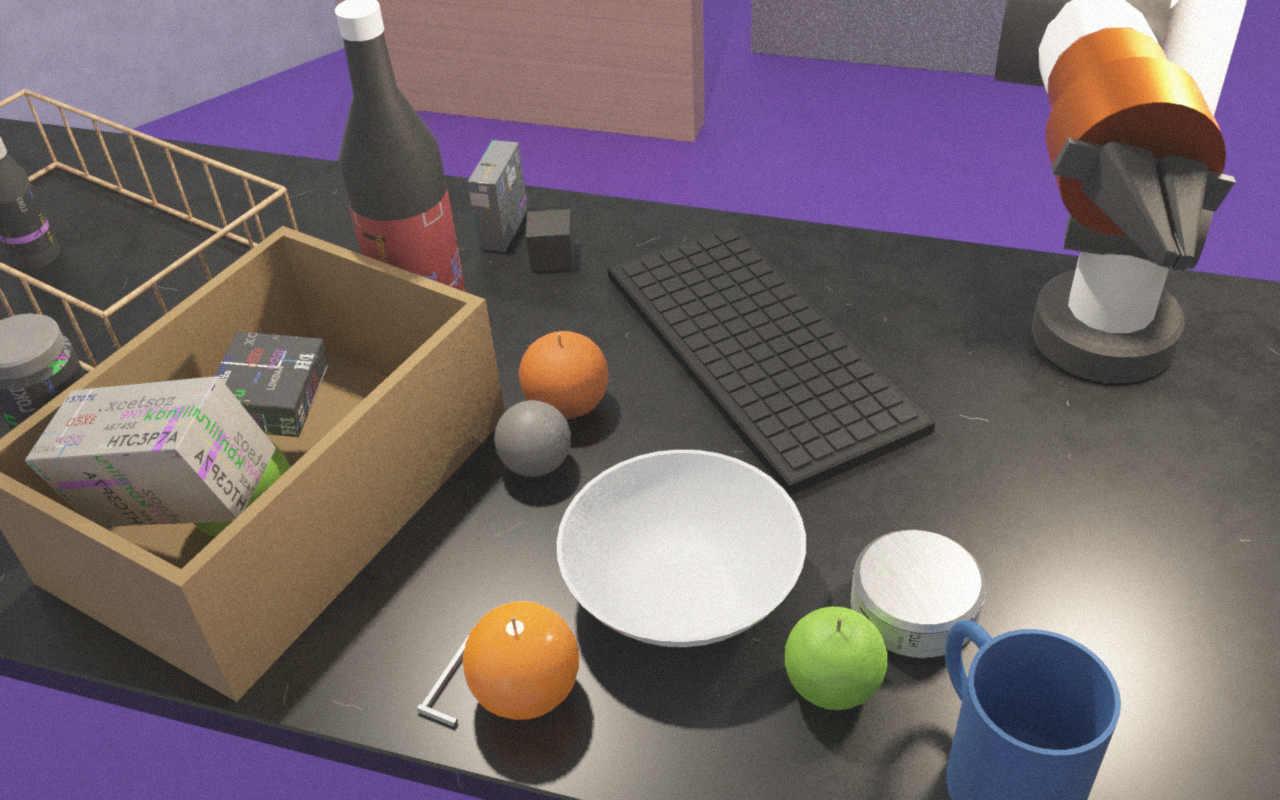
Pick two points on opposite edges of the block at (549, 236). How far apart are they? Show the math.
True size: about 5.3 cm
Edges: (548, 211), (551, 270)
Apparent size = sqrt((551 - 548)^2 + (270 - 211)^2) = 59 px
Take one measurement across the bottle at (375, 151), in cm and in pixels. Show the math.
True size: about 7.4 cm
Edges: (338, 158), (437, 140)
Apparent size = sqrt((437 - 338)^2 + (158 - 140)^2) = 101 px
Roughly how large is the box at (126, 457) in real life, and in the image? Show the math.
True size: about 15.0 cm
Edges: (30, 466), (272, 444)
Apparent size = sqrt((272 - 30)^2 + (466 - 444)^2) = 243 px
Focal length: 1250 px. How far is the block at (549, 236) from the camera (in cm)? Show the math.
Depth = focal length * true size / apparent size = 1250 * 5.3 / 59 = 112.3 cm
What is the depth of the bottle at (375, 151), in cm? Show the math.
Depth = focal length * true size / apparent size = 1250 * 7.4 / 101 = 91.6 cm
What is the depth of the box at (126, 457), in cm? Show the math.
Depth = focal length * true size / apparent size = 1250 * 15.0 / 243 = 77.2 cm
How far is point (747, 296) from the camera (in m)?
1.06
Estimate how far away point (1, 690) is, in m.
1.89
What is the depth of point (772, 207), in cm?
271.0
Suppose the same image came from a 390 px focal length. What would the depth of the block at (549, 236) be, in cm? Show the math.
Depth = focal length * true size / apparent size = 390 * 5.3 / 59 = 35.0 cm
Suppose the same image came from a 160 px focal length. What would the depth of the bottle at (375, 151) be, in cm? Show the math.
Depth = focal length * true size / apparent size = 160 * 7.4 / 101 = 11.7 cm
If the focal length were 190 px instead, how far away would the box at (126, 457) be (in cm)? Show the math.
Depth = focal length * true size / apparent size = 190 * 15.0 / 243 = 11.7 cm
